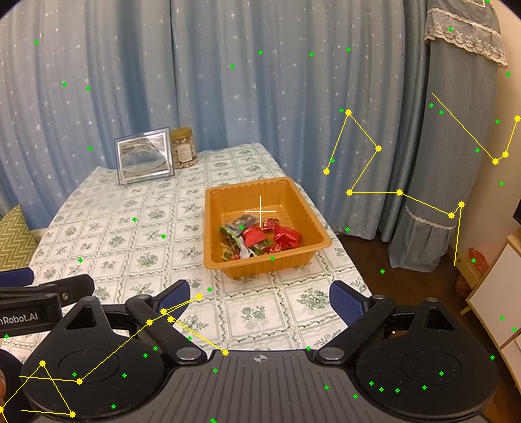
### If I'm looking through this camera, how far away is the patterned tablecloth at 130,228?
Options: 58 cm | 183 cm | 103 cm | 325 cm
58 cm

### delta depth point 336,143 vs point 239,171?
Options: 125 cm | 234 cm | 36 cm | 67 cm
36 cm

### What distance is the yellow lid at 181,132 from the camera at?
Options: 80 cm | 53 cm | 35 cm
80 cm

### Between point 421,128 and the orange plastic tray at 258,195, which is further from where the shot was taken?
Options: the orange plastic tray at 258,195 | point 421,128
point 421,128

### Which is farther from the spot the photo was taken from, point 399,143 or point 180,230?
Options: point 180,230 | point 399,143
point 399,143

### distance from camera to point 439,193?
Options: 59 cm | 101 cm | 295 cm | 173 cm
101 cm

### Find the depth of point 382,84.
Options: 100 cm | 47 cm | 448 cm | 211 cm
100 cm

